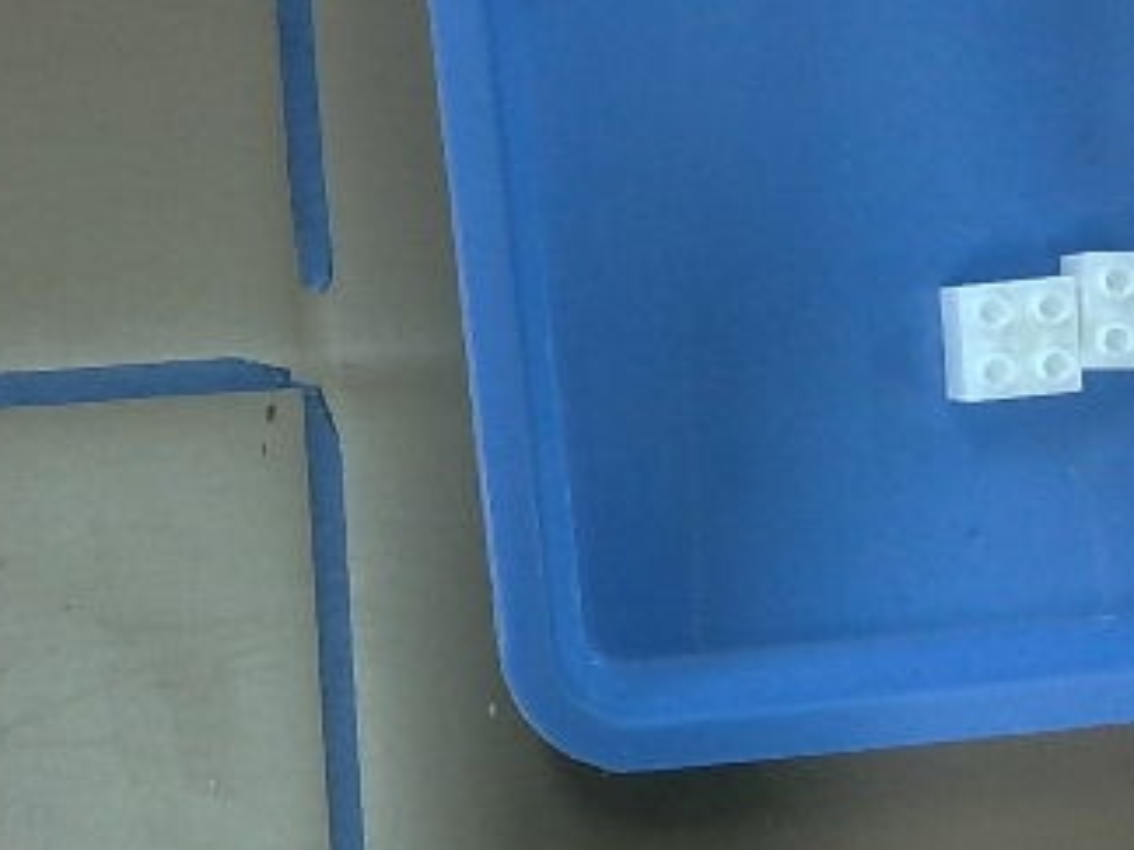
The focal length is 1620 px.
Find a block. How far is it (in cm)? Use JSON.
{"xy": [1006, 330], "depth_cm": 44.6}
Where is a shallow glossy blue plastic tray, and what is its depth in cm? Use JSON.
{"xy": [820, 36], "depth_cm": 45.8}
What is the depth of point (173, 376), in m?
0.471
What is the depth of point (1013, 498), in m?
0.469
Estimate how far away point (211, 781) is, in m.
0.481
